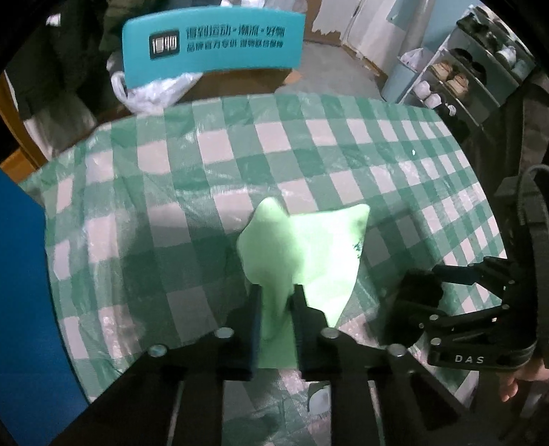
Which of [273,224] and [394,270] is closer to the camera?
[273,224]

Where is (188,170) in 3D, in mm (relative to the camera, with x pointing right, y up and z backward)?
(-74, 46, -176)

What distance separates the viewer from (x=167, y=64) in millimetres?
265

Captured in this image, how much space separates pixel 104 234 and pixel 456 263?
1.274ft

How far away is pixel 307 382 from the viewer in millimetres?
135

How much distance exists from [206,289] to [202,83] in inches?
14.89

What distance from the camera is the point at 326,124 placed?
0.763 feet

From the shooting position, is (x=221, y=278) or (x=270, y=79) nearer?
(x=221, y=278)

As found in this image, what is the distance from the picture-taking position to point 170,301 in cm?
13.3

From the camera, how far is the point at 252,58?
0.330 metres

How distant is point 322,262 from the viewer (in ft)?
0.558

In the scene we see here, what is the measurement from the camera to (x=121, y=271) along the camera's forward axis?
125 millimetres

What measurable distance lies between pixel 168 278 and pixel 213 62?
1.208ft

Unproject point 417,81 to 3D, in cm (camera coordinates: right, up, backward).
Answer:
(71.7, 72.9, -75.9)

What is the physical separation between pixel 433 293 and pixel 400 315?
0.139ft

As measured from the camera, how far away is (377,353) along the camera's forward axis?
63mm

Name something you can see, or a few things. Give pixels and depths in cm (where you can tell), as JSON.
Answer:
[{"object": "light green cloth", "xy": [311, 251], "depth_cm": 17.0}, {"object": "blue panel", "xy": [15, 297]}]

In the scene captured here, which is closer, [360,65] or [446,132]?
[446,132]
